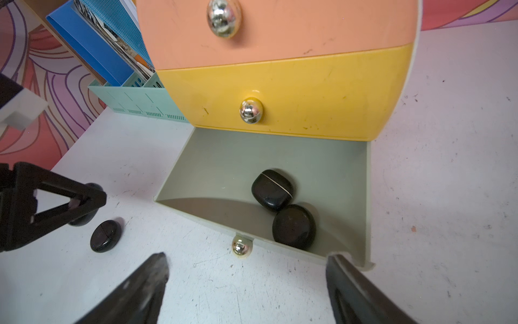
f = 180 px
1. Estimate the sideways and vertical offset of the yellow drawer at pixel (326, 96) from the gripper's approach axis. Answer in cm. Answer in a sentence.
To center the yellow drawer at pixel (326, 96) on the tool axis, the gripper moves 6.1 cm to the right and 6.7 cm up.
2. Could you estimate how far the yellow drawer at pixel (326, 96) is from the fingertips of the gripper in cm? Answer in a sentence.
Measured from the fingertips, the yellow drawer at pixel (326, 96) is 12.8 cm away.
